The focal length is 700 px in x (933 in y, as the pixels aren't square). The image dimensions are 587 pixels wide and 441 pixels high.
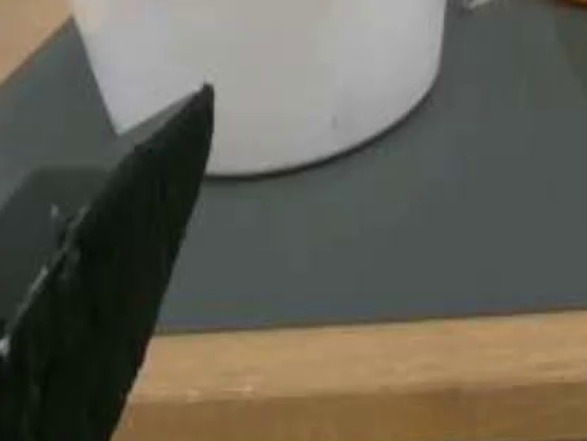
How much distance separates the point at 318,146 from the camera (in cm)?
33.0

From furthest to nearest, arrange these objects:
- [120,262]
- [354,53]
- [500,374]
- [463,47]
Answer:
[463,47]
[354,53]
[500,374]
[120,262]

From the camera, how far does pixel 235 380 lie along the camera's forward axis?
0.830ft

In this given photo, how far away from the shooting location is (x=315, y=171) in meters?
0.337

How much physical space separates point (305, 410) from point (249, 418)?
20 millimetres

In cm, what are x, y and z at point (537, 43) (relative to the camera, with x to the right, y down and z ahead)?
(14.8, -8.0, 39.7)

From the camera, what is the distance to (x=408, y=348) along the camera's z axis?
0.245 metres

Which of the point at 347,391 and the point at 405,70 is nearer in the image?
the point at 347,391

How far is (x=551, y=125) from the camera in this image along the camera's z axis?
330 millimetres

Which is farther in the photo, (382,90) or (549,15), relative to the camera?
(549,15)

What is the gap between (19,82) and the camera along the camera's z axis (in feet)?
1.538

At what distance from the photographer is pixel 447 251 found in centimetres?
27.6

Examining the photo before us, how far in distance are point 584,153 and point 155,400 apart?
0.200 meters

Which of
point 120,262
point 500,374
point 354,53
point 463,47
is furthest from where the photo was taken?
point 463,47

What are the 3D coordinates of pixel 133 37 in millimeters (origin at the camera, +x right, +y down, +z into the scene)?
(-66, -59, 311)

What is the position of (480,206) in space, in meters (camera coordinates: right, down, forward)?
(0.081, -0.004, 0.293)

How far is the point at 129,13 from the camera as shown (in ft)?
0.993

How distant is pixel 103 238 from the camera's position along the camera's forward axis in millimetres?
95

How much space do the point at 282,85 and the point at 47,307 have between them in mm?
232

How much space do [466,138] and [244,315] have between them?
13.3 cm

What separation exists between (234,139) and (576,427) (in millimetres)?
176

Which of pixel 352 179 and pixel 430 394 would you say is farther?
pixel 352 179

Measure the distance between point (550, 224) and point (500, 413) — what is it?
2.98 inches
